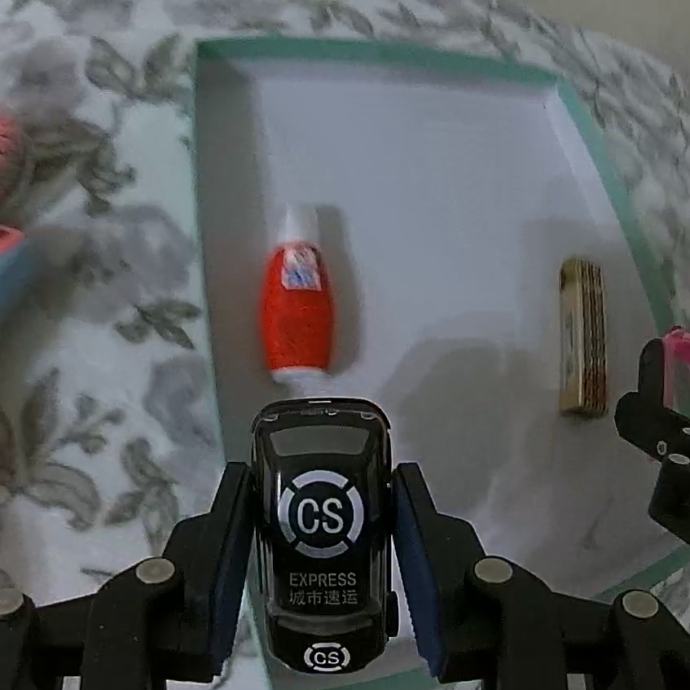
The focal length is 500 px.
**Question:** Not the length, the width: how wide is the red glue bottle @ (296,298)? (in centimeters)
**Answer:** Looks like 2.8cm.

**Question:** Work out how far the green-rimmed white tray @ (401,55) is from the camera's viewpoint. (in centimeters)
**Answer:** I'd estimate 24.1cm.

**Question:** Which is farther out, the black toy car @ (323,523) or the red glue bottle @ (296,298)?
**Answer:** The red glue bottle.

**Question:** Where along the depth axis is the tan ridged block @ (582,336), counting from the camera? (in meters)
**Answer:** 0.213m from the camera.

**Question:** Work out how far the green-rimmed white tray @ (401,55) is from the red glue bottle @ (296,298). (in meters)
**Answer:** About 0.163m.

